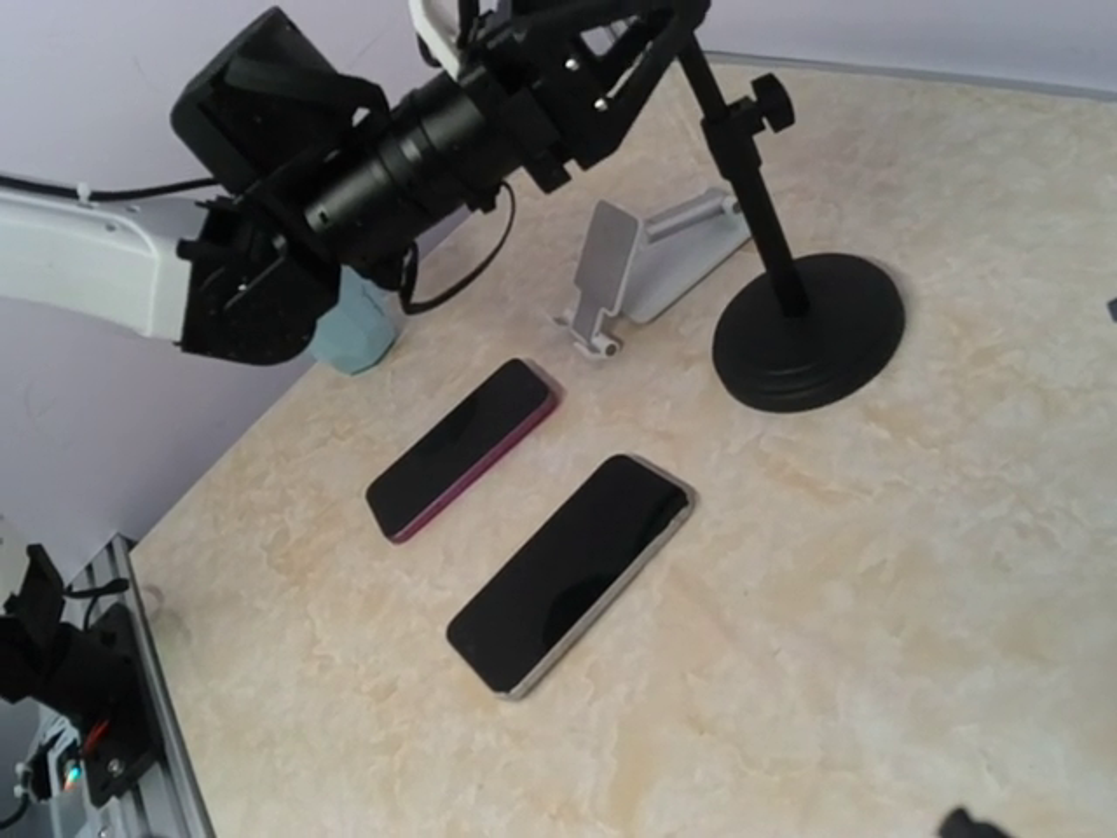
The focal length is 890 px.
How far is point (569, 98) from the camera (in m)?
0.351
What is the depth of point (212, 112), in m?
0.362
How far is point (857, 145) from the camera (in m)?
0.594
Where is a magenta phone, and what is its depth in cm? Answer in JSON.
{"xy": [498, 414], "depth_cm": 59.3}
